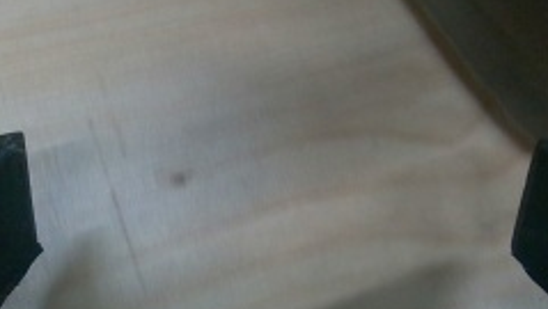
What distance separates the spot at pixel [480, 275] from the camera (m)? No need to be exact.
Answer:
0.11 m
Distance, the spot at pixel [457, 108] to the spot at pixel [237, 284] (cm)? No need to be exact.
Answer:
7 cm
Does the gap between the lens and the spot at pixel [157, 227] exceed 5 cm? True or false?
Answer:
True
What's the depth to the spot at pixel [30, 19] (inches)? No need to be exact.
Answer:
5 in
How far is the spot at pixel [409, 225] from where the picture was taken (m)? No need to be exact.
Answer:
0.12 m
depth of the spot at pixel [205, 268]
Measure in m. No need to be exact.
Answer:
0.11 m
